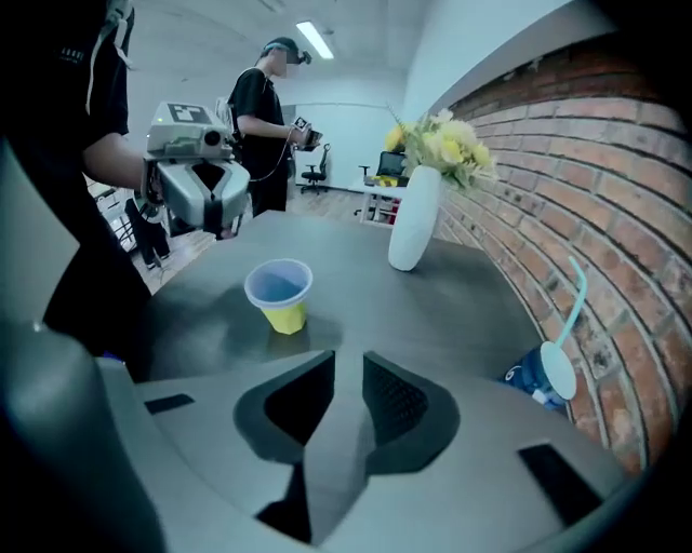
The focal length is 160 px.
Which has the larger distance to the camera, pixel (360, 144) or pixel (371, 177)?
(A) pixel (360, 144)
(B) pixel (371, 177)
A
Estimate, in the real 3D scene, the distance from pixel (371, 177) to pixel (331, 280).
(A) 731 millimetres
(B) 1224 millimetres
B
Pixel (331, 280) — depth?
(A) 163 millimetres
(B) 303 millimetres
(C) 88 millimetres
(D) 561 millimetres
B
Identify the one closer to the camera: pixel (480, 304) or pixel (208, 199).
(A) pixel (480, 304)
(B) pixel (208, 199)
B
